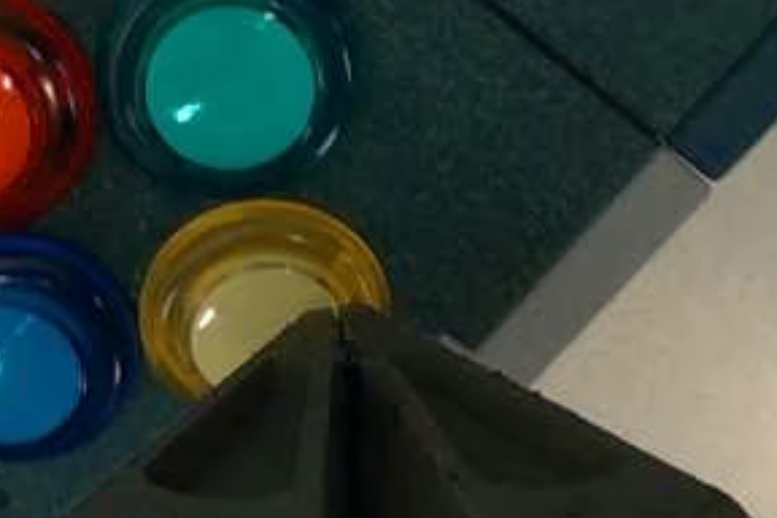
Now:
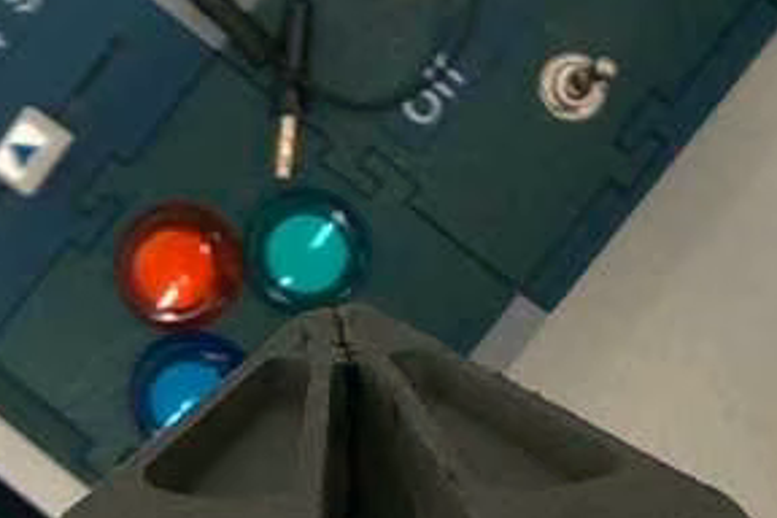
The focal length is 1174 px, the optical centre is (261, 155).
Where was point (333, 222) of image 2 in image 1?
[285, 16]
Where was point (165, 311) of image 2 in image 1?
out of view
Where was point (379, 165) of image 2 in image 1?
out of view
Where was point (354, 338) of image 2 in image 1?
on the gripper
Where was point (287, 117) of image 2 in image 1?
out of view
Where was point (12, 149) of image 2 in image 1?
out of view
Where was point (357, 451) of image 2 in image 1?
on the gripper
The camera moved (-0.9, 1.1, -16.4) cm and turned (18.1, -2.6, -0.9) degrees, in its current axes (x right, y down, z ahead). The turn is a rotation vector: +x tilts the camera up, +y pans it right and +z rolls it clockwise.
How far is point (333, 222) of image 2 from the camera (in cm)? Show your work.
In image 1: (285, 16)
Lens distortion: small
Corrected for the turn = (285, 16) rotated by (-18.1, 2.6, 0.9) degrees = (339, 392)
Parallax in y = 392 - 222 = 170 px
Pixels from centre = 392 - 155 = 237 px
Depth = (focal length * move down - pixels from centre * move ahead) / parallax = (1174 * 1.1 - 237 * (-16.4)) / 170 = (1291.4 - (-3886.8)) / 170 = 5178.2 / 170 = 30.5 cm
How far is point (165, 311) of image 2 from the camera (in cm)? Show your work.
In image 1: out of view, so can't triangulate
Estimated depth ~ 30.0 cm
